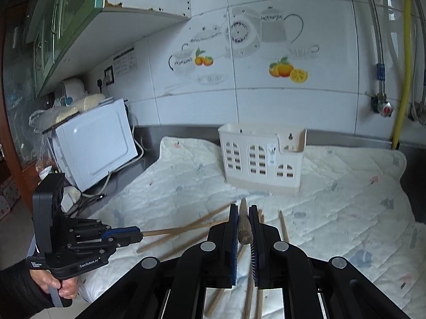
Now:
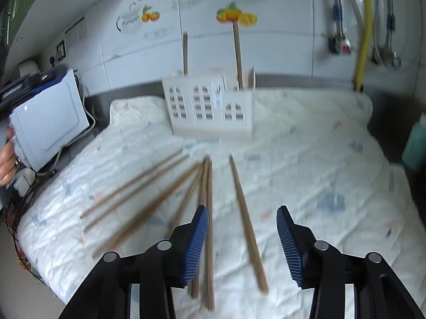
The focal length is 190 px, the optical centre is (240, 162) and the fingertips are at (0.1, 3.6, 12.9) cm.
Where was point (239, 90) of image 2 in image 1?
[291, 151]
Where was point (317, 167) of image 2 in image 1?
[353, 225]
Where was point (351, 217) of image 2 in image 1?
[375, 271]
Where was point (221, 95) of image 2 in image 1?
[275, 156]
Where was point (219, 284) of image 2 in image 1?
out of view
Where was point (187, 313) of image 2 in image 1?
out of view
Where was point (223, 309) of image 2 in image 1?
out of view
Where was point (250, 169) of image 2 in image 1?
[297, 226]
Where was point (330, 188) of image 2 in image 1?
[361, 245]
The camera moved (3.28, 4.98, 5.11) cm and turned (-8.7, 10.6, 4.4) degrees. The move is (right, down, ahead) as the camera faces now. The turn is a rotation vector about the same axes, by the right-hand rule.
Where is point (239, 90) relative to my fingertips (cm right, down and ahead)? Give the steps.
In image 1: (291, 151)
Lens distortion: too large to triangulate
Depth by eye ~ 33.3 cm
Right of the camera ~ -0.3 cm
Down from the camera ~ -13.5 cm
From the fingertips = (right, down, depth) - fingertips = (-0.3, -13.5, 33.3) - (0.1, 3.6, 12.9) = (-0.4, -17.1, 20.4) cm
Would closing now pinch that exact spot? no
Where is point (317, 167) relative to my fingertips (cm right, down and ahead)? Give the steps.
In image 1: (353, 225)
Lens distortion: too large to triangulate
Depth by eye ~ 30.8 cm
Right of the camera ~ 13.2 cm
Down from the camera ~ 0.8 cm
From the fingertips = (right, down, depth) - fingertips = (13.2, 0.8, 30.8) - (0.1, 3.6, 12.9) = (13.1, -2.8, 17.9) cm
Would closing now pinch that exact spot? no
